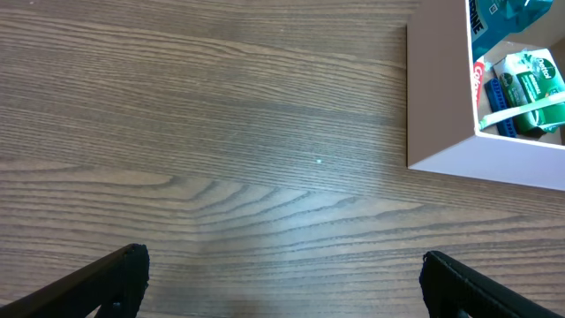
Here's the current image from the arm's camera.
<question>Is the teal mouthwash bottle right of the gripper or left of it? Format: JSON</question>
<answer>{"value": "right"}</answer>
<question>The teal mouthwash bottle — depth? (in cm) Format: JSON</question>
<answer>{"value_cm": 22.1}</answer>
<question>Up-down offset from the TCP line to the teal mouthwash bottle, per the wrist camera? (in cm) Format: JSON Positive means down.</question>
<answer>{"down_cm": -7.5}</answer>
